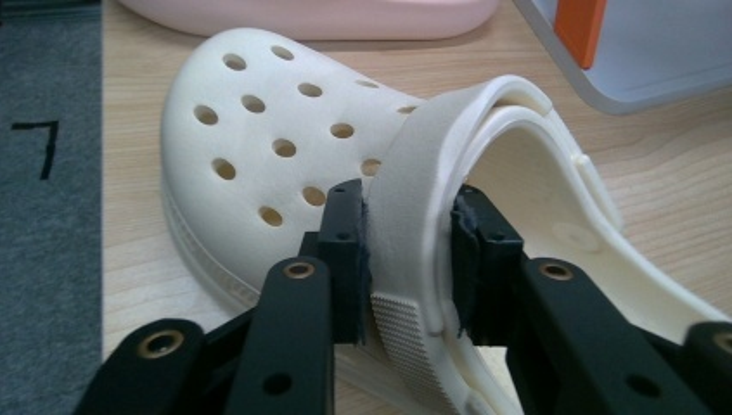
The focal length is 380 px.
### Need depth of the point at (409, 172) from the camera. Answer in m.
I'd say 0.096 meters.

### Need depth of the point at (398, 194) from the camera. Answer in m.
I'd say 0.095 meters.

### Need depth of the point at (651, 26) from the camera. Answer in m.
I'd say 0.273 meters.

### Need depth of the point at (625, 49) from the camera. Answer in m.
I'd say 0.258 meters.

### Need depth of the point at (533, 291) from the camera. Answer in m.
I'd say 0.067 meters.

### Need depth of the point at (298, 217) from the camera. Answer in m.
I'd say 0.127 meters.

